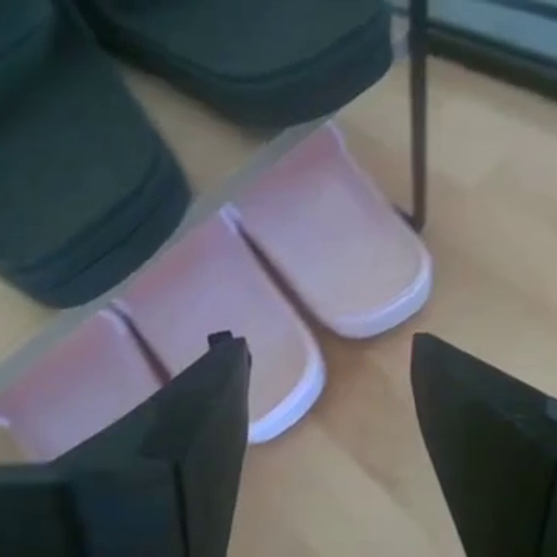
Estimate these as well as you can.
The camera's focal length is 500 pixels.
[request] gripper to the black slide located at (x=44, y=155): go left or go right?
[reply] Should be left.
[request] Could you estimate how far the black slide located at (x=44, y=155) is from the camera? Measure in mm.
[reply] The black slide located at (x=44, y=155) sits about 177 millimetres away.
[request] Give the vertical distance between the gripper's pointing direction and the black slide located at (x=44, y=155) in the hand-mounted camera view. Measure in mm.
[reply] Estimate: 34 millimetres up.
